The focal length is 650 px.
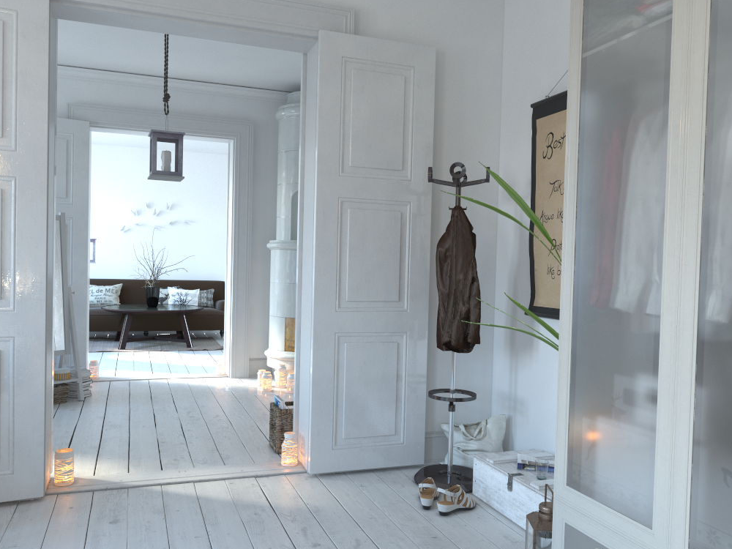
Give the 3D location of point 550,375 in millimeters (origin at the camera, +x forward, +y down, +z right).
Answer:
(3349, 520, 952)

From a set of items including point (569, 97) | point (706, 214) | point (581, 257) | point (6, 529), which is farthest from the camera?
point (581, 257)

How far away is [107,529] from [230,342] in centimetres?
367

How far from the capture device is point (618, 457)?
13.0 feet

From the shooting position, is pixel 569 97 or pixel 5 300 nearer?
pixel 569 97

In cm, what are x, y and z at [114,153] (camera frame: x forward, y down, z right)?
(965, -180, -373)

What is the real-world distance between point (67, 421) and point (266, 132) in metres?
3.29

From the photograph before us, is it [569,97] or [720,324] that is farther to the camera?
[720,324]

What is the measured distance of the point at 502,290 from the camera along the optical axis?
149 inches

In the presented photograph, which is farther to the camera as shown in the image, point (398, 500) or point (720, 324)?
point (720, 324)

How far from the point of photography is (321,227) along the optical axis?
3407mm

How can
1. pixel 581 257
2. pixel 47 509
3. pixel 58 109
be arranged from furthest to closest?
pixel 58 109, pixel 581 257, pixel 47 509

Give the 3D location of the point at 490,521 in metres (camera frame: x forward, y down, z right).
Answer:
(2.89, 1.11, 0.56)

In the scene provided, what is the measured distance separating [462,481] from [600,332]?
1.68 metres

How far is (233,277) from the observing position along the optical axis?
20.7 ft

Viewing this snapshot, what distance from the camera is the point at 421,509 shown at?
302cm

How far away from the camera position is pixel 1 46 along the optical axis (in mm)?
2872

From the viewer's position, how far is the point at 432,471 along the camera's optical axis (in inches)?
136

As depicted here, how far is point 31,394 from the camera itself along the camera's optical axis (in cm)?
296

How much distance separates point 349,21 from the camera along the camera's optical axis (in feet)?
11.4

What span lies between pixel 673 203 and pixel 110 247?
9222 mm

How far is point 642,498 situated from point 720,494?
1.66 feet

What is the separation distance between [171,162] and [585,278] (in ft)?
9.86
